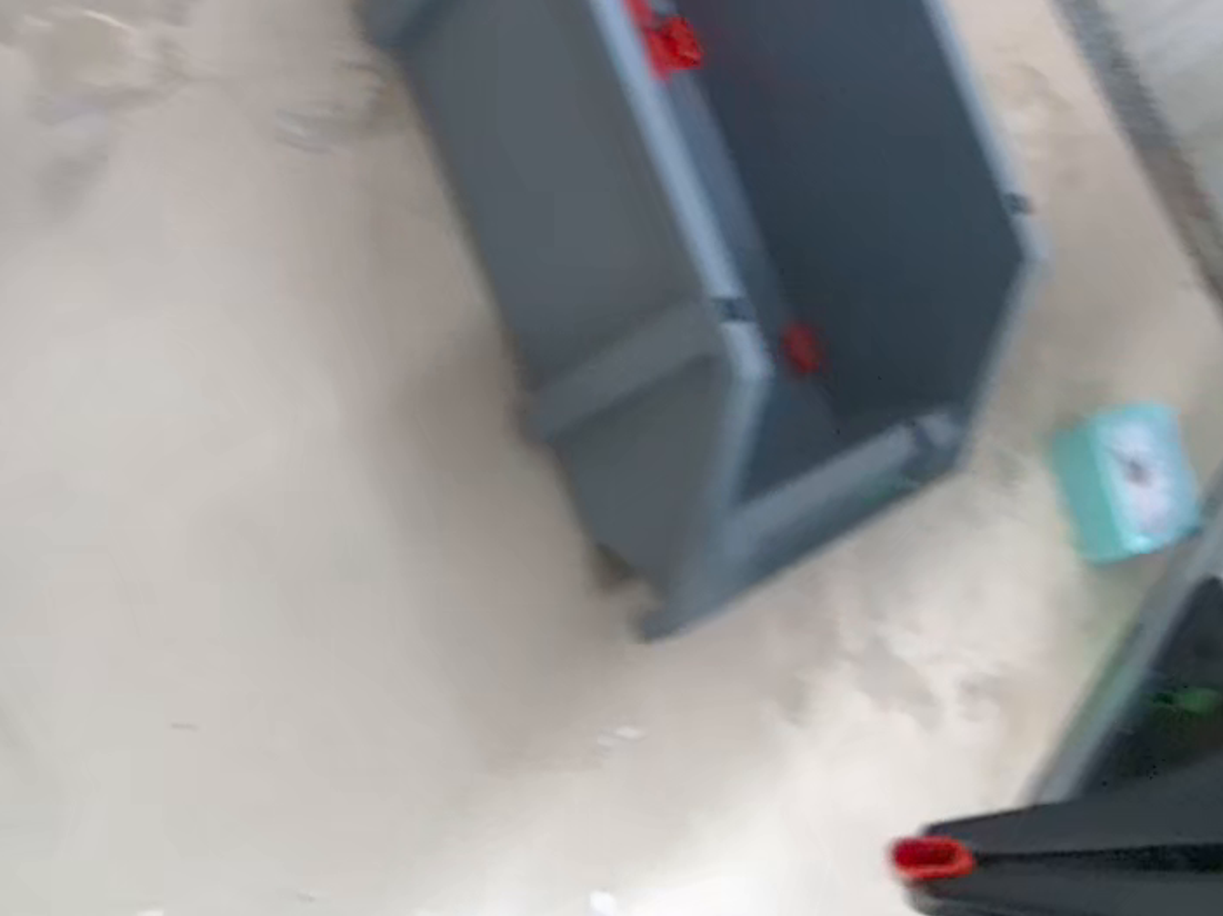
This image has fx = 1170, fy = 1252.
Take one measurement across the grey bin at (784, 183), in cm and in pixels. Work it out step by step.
True span ≈ 17.5 cm
Edge pixels: (463, 212), (941, 14)
Span in the image = √((941 − 463)² + (212 − 14)²) = 517 px
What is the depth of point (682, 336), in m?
0.324
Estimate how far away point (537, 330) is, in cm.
38.9
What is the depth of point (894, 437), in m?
0.414
